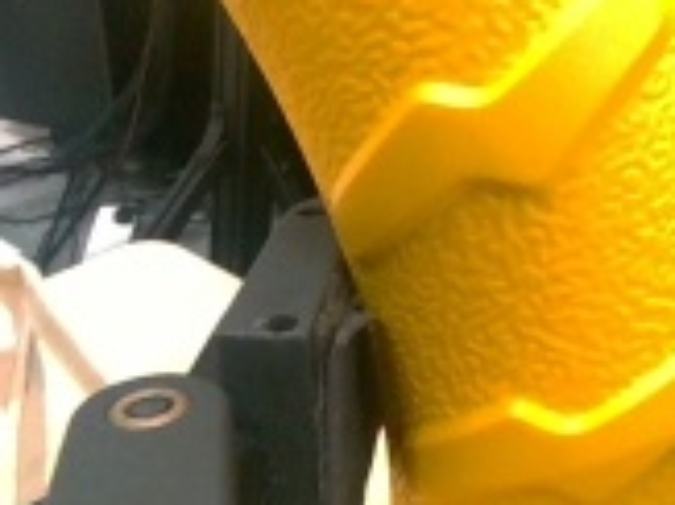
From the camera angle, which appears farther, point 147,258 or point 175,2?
point 175,2

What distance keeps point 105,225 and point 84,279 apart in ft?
4.730

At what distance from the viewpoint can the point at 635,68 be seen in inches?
2.86

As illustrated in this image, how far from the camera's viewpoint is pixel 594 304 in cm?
7.6

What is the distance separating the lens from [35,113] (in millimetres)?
2022

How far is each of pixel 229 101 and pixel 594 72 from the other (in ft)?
5.158

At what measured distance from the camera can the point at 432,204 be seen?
78 millimetres

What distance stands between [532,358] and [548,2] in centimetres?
3.1

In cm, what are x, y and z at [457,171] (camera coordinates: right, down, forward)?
(1.0, -0.7, 7.6)

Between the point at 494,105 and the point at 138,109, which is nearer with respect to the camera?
the point at 494,105

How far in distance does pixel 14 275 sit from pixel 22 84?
186.3cm

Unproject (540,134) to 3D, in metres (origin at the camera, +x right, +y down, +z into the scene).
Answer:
(0.017, -0.010, 0.073)

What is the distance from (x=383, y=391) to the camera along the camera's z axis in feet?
0.297

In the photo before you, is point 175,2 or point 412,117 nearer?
point 412,117

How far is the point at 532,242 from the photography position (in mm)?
76

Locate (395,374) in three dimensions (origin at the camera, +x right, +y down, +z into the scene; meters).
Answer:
(0.006, 0.012, 0.087)

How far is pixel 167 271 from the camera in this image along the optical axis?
24.48 inches

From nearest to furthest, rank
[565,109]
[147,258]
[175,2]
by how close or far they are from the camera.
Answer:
[565,109] < [147,258] < [175,2]

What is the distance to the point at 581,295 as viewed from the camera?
0.250 ft

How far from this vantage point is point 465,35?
0.073m

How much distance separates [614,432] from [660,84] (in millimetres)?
31

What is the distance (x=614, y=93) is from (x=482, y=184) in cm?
1.3

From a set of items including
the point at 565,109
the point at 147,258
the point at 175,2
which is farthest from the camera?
the point at 175,2
